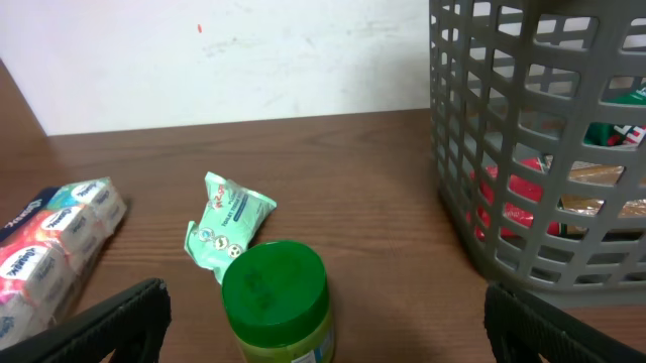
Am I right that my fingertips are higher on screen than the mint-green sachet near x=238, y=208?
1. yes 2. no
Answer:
2
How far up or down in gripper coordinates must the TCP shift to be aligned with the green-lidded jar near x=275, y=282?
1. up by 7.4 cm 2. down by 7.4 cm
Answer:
2
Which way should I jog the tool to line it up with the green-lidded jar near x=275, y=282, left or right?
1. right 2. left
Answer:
2
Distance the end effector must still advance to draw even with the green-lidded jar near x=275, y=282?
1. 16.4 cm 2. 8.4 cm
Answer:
2
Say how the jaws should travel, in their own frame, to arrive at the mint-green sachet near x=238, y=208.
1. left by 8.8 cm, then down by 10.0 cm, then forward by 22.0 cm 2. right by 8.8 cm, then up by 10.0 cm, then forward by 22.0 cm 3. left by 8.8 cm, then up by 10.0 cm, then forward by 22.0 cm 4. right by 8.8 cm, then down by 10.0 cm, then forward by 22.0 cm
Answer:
1
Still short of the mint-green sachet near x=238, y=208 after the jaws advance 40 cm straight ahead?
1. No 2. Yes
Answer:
1
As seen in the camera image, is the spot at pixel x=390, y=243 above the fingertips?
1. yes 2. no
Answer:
1
